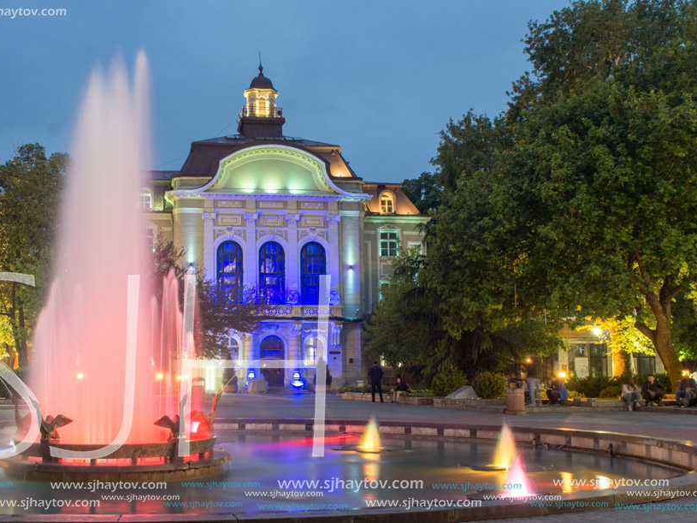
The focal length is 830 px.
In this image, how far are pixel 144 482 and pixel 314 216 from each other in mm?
47544

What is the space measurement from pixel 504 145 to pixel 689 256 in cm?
1301

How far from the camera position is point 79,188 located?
14718 millimetres

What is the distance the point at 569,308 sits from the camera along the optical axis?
84.0 ft

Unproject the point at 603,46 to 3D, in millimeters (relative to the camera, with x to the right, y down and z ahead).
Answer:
(10129, -8535, 33225)

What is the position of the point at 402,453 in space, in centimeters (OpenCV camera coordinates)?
(90, 321, 1395)

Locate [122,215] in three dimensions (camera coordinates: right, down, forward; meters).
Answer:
(-3.91, -0.80, 14.33)

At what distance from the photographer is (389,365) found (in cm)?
5547

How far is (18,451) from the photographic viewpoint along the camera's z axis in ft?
38.7

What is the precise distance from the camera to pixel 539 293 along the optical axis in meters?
26.4

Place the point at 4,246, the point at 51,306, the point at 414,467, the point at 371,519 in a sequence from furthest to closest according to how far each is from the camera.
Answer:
the point at 4,246 > the point at 51,306 > the point at 414,467 > the point at 371,519

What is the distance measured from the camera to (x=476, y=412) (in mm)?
24355

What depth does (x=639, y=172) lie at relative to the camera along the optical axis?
24.3 metres

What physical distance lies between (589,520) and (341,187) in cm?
5153

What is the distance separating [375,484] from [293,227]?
47.3 metres

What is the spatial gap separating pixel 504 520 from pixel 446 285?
1994 cm

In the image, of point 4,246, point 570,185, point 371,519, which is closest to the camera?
point 371,519

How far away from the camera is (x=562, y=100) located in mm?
27636

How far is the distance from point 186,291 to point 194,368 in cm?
1170

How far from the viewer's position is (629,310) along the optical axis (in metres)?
24.2

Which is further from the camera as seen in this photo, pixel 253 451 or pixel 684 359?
pixel 684 359

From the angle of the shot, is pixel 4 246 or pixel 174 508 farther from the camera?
pixel 4 246

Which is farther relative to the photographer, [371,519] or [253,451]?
[253,451]
